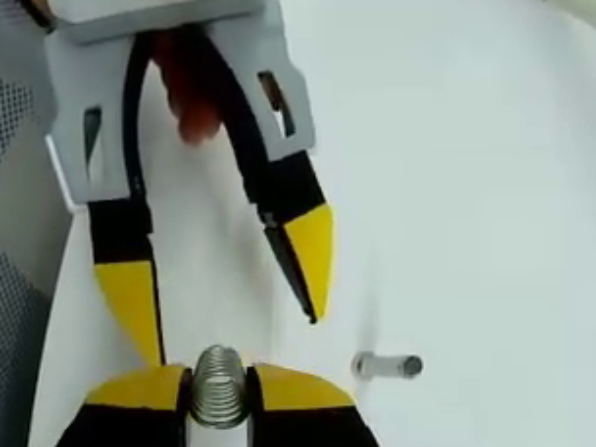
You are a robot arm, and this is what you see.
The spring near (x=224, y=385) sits 10.9 cm from the camera.
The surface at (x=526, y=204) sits 30.0 cm from the camera.
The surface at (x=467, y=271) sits 26.8 cm from the camera.
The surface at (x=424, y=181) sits 28.4 cm from the camera.
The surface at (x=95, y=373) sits 19.9 cm from the camera.
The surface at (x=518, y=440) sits 23.7 cm from the camera.
